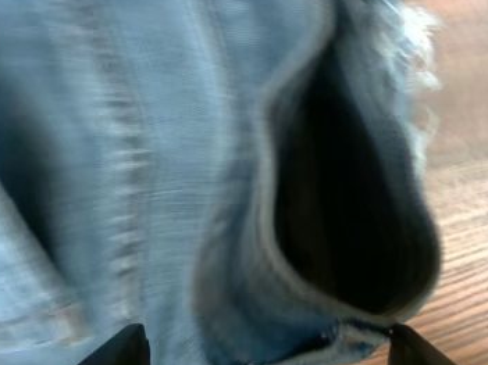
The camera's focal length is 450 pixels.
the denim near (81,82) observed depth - 0.186 meters
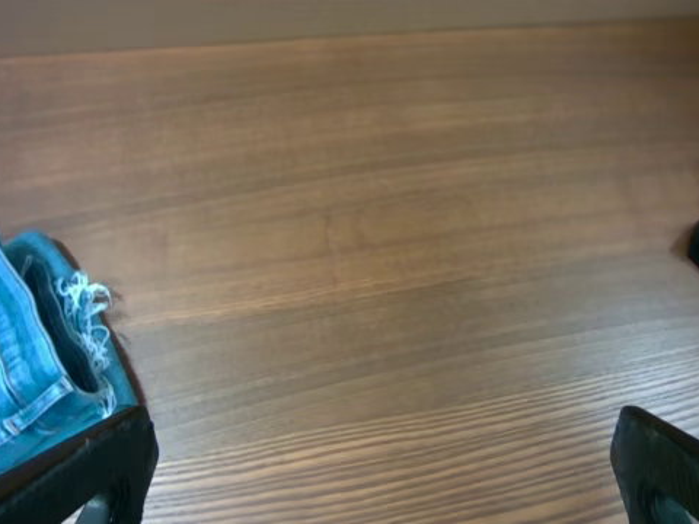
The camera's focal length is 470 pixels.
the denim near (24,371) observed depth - 0.352 meters
